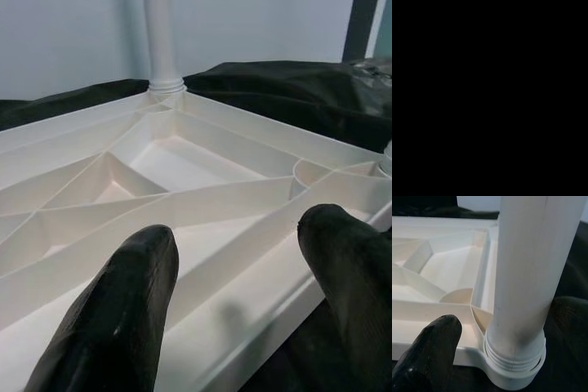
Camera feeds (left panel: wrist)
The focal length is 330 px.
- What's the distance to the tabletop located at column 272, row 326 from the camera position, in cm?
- 14.8 centimetres.
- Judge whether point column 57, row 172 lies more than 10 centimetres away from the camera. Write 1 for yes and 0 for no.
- 1
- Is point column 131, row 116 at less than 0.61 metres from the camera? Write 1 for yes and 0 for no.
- 1
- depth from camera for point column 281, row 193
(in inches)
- 10.0 inches.
